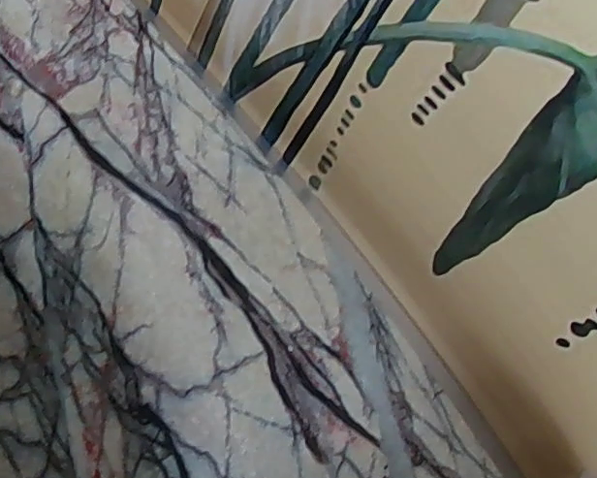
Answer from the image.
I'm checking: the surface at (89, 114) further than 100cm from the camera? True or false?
False.

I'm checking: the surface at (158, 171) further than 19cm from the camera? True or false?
True.

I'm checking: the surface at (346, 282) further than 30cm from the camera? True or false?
True.

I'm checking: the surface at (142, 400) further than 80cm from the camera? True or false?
False.

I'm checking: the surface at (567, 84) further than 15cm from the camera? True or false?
True.

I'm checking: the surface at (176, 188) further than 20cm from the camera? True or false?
True.

